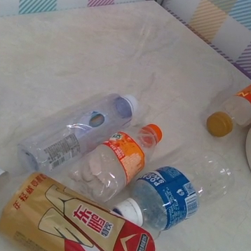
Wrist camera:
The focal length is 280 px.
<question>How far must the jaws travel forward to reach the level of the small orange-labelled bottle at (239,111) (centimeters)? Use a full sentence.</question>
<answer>Depth-wise, along the approach, the small orange-labelled bottle at (239,111) lies in front of the fingers by 34.8cm.</answer>
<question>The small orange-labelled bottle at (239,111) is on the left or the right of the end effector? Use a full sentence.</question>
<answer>To line up with the small orange-labelled bottle at (239,111), the gripper must shift right.</answer>
